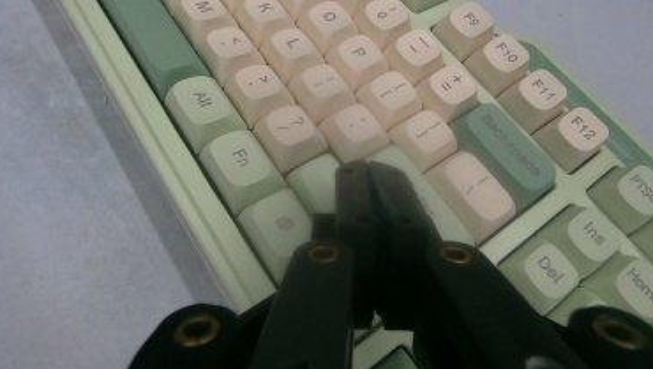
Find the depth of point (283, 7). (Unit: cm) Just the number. 14.6
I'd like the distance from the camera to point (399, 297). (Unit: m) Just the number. 0.077
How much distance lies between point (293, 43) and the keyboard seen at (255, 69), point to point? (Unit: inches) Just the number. 0.7
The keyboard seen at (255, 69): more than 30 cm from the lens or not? no
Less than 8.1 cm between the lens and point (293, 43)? no
